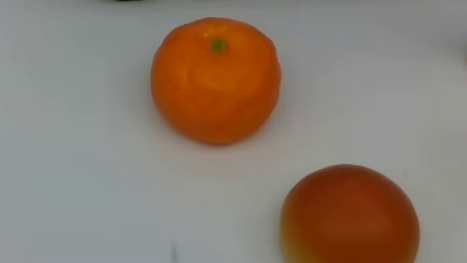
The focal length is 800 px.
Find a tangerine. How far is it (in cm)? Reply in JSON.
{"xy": [214, 79], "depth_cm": 41.2}
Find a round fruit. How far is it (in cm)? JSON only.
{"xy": [351, 230], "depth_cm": 35.6}
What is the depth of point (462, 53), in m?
0.482
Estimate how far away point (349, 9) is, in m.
0.502
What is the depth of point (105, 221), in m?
0.406
